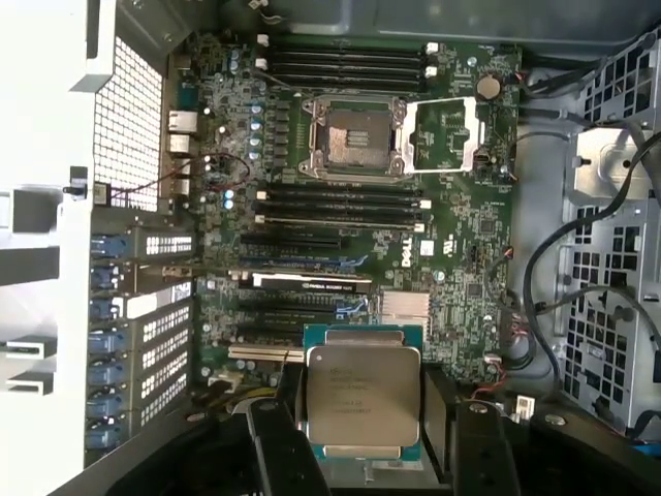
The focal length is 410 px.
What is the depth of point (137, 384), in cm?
27.7
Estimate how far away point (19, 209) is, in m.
0.362
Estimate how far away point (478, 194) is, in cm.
37.0
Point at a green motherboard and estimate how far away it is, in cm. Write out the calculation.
Location: (352, 204)
Edges: (193, 207), (511, 217)
Apparent span = sqrt((511 - 193)**2 + (217 - 207)**2) = 318 px
Real span ~ 29.0 cm
Distance from the camera = focal length * real span / apparent span = 410 * 29.0 / 318 = 37.4 cm
